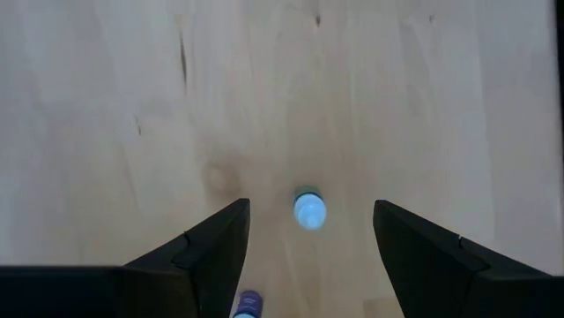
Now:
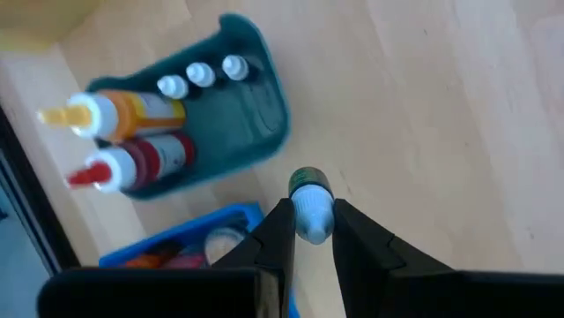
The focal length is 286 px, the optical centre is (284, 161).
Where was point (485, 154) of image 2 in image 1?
[90, 11]
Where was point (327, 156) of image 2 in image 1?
out of view
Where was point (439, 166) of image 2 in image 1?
[35, 18]
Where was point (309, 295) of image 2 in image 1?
out of view
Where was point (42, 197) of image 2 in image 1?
out of view
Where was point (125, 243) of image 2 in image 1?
out of view
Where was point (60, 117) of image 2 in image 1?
out of view
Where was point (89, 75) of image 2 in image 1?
out of view
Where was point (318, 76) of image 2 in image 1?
out of view
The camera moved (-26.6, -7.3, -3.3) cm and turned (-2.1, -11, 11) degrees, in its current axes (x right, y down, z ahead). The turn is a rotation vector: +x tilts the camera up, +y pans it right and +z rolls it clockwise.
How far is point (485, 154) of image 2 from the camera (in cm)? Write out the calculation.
In image 1: (90, 11)
Lens distortion: small
With the camera's turn undone = (90, 11) rotated by (2.1, 11, -11) degrees = (137, 46)
Shift in x = 137 - 485 = -348 px
Pixels from centre = 137 - 284 = -147 px
Depth = (focal length · move right - pixels from centre · move ahead) / shift = (286 · (-26.6) - (-147) · (-3.3)) / (-348) = (-7607.6 - 485.1) / (-348) = -8092.7 / (-348) = 23.3 cm
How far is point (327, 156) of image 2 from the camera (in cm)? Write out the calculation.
In image 1: out of view, so can't triangulate
Depth by eye ≈ 25.3 cm
